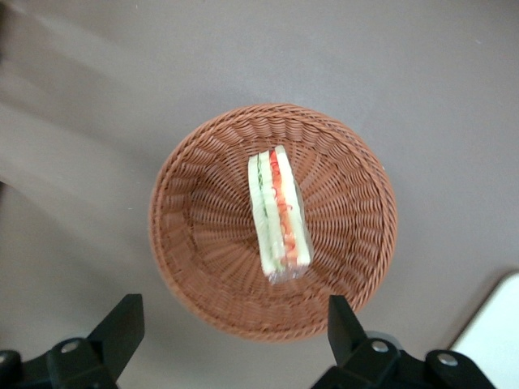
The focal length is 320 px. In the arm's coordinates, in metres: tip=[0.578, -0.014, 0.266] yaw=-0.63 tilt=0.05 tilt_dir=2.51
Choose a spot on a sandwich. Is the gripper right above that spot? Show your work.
Sandwich: pixel (278, 214)
Where the gripper would land: (256, 222)
Offset right in the image ≈ 0.023 m
Offset up in the image ≈ 0.009 m
Image right, in the arm's axes = (cos(yaw), sin(yaw)) = (cos(-0.63), sin(-0.63)) = (0.808, -0.589)
Image up, in the arm's axes = (-sin(yaw), cos(yaw)) = (0.589, 0.808)
Move = offset right · image right + offset up · image up = 0.023 · (0.808, -0.589) + 0.009 · (0.589, 0.808) = (0.024, -0.006) m
Target = tip + move = (0.578, -0.014) + (0.024, -0.006) = (0.602, -0.020) m
Length of the move = √(0.024² + (-0.006)²) = 0.025 m
Lined up (within 0.02 m)? 0.025 ≥ 0.02, so no
